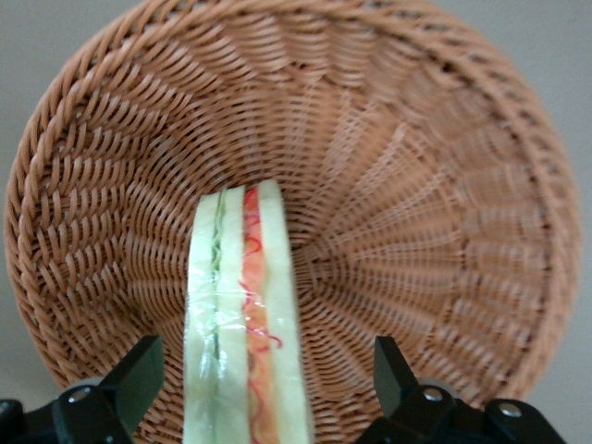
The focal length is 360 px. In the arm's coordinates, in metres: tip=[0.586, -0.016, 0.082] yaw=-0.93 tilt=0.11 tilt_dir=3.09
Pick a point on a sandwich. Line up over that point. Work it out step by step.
Sandwich: pixel (243, 315)
Spot straight below the gripper: (271, 341)
Offset right in the image: about -0.011 m
Offset up in the image: about 0.015 m
Image right, in the arm's axes = (cos(yaw), sin(yaw)) = (cos(-0.93), sin(-0.93)) = (0.598, -0.802)
Image up, in the arm's axes = (-sin(yaw), cos(yaw)) = (0.802, 0.598)
Move = offset right * image right + offset up * image up = -0.011 * (0.598, -0.802) + 0.015 * (0.802, 0.598) = (0.005, 0.018) m
New position = tip + move = (0.586, -0.016) + (0.005, 0.018) = (0.591, 0.002) m
Length of the move = sqrt(0.005^2 + 0.018^2) = 0.019 m
Lined up before moving (within 0.02 m)? 0.019 < 0.02, so yes
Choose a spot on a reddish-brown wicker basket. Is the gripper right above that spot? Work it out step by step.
Reddish-brown wicker basket: pixel (416, 185)
Spot straight below the gripper: (271, 341)
Offset right in the image: about 0.079 m
Offset up in the image: about 0.062 m
Image right, in the arm's axes = (cos(yaw), sin(yaw)) = (cos(-0.93), sin(-0.93)) = (0.598, -0.802)
Image up, in the arm's axes = (-sin(yaw), cos(yaw)) = (0.802, 0.598)
Move = offset right * image right + offset up * image up = 0.079 * (0.598, -0.802) + 0.062 * (0.802, 0.598) = (0.097, -0.026) m
New position = tip + move = (0.586, -0.016) + (0.097, -0.026) = (0.683, -0.042) m
Length of the move = sqrt(0.097^2 + (-0.026)^2) = 0.100 m
Lined up (within 0.02 m)? 0.100 >= 0.02, so no
